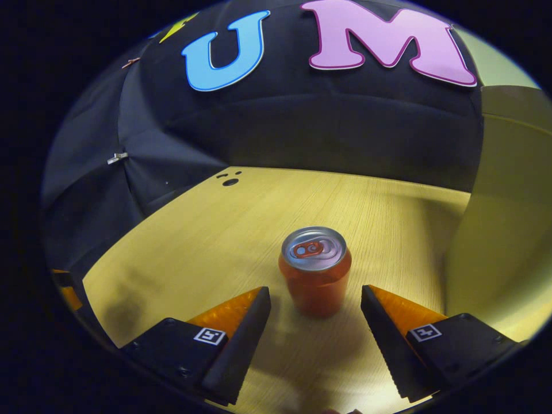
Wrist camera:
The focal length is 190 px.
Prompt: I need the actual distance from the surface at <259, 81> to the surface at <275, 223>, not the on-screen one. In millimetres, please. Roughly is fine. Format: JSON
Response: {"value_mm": 397}

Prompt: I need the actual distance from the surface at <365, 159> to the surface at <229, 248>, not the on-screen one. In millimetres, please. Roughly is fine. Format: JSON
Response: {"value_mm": 410}

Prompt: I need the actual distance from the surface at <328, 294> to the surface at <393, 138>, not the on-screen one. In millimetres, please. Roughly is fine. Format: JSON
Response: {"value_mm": 410}

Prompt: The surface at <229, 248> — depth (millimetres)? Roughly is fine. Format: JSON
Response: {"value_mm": 319}

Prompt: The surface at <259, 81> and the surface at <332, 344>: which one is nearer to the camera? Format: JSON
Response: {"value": "surface at <332, 344>"}

